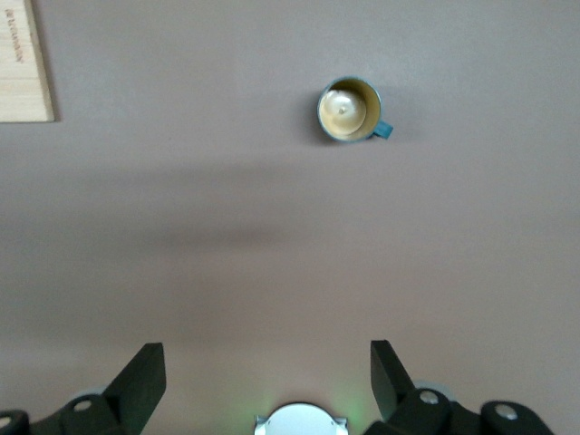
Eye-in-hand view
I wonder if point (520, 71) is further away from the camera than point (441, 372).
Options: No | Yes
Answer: No
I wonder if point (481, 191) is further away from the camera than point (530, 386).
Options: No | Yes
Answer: No
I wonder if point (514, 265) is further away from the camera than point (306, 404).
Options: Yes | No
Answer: No
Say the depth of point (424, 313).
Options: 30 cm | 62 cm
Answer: 62 cm
